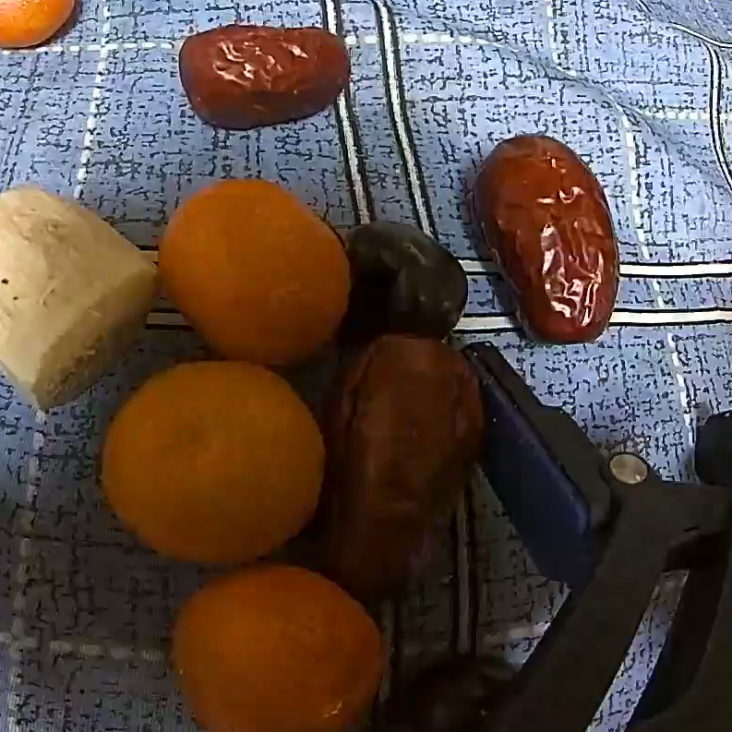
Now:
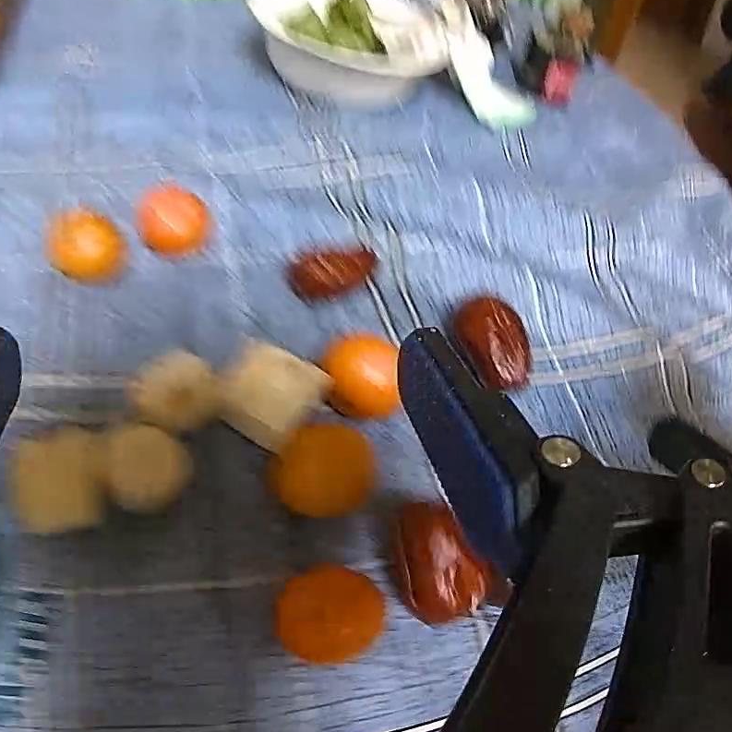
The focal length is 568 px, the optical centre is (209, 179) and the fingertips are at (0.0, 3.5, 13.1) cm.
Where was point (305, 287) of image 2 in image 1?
[203, 90]
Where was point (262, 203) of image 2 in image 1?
out of view
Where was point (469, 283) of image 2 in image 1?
[518, 119]
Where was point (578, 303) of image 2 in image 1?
[697, 186]
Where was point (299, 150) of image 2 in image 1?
out of view
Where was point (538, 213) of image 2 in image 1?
[639, 38]
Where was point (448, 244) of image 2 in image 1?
[486, 48]
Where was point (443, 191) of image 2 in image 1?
out of view
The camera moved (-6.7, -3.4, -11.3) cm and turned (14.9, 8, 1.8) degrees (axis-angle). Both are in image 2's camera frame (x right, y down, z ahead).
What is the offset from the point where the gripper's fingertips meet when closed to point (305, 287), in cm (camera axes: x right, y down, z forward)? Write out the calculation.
Same point in image 1: (203, 90)
Lens distortion: small
With the camera's turn undone = (203, 90) rotated by (-14.9, -8, -1.8) degrees = (122, 240)
Parallax in x = 122 − 305 = -183 px
Pixels from centre = 122 − 209 = -87 px
Depth = (focal length × move right − pixels from centre × move ahead) / parallax = (568 × (-6.7) − (-87) × (-11.3)) / (-183) = (-3805.6 − 983.1) / (-183) = -4788.7 / (-183) = 26.2 cm
Right of the camera = (x − centre x) × depth / focal length = (305 − 209) × 26.2 / 568 = 4.4 cm
Down from the camera = (y − centre y) × depth / focal length = (287 − 179) × 26.2 / 568 = 5.0 cm
Offset = (right, down, depth) − fingertips = (4.4, 5.0, 26.2) − (0.0, 3.5, 13.1) = (4.4, 1.5, 13.1) cm
Between the fingers? no
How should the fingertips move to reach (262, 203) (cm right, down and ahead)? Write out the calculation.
Same point in image 1: out of view, so can't triangulate
Estimated depth ≈ 30.2 cm
Right of the camera = (x − centre x) × depth / focal length = (262 − 209) × 30.2 / 568 = 2.8 cm
Down from the camera = (y − centre y) × depth / focal length = (203 − 179) × 30.2 / 568 = 1.3 cm
Offset = (right, down, depth) − fingertips = (2.8, 1.3, 30.2) − (0.0, 3.5, 13.1) = (2.8, -2.2, 17.1) cm
Between the fingers? no
